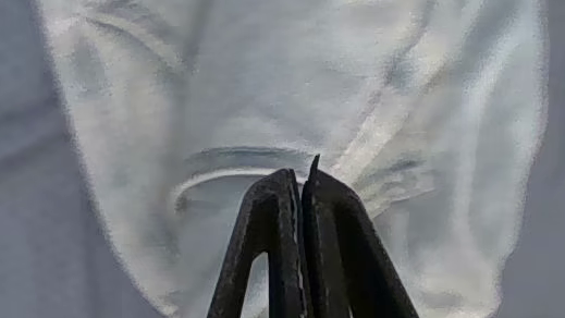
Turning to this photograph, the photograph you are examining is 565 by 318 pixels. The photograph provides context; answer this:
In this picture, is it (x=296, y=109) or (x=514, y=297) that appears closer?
(x=296, y=109)

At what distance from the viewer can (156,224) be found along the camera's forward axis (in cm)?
32.5

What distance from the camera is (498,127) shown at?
321mm

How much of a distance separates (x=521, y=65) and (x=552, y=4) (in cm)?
8.8

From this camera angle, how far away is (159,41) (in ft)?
0.980

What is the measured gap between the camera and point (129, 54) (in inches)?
11.53

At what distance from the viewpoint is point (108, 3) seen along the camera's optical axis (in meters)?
0.285

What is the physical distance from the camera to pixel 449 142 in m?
0.315

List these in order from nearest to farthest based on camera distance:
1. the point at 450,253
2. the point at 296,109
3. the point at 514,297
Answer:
1. the point at 296,109
2. the point at 450,253
3. the point at 514,297

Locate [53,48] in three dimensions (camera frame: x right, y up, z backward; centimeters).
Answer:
(-9.0, 4.3, -27.8)

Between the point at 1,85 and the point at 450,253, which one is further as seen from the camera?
the point at 450,253

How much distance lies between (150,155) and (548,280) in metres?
0.290

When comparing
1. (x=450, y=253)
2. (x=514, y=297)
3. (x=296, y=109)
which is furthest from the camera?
(x=514, y=297)

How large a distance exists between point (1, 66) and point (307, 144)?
12.2 cm

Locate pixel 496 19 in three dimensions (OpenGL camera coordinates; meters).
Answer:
(0.092, 0.060, -0.319)

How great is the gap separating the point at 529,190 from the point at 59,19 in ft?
0.935

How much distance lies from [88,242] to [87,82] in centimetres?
7.5

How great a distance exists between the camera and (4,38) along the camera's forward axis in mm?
271

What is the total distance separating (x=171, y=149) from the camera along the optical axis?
12.08 inches

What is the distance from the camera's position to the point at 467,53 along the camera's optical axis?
314 mm

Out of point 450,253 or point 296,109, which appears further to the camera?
point 450,253

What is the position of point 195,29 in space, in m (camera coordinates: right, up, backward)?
(-0.037, 0.054, -0.305)

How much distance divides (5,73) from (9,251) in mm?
78
